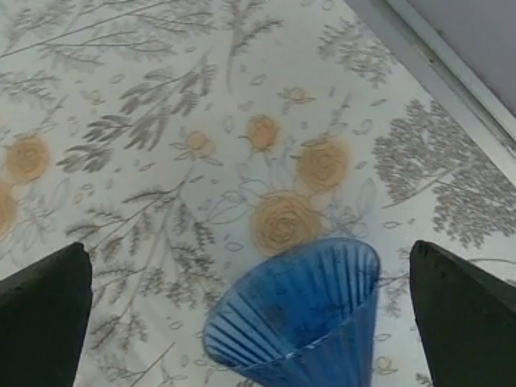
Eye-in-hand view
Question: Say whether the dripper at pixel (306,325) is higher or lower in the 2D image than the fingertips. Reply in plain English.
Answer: The dripper at pixel (306,325) is lower in the 2D image.

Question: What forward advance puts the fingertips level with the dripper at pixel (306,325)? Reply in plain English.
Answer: In the pointing direction, the distance still to close between the jaws and the dripper at pixel (306,325) is 0.052 meters.

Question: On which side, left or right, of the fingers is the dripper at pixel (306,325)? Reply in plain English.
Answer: To grasp the dripper at pixel (306,325), the jaws have to slide right.

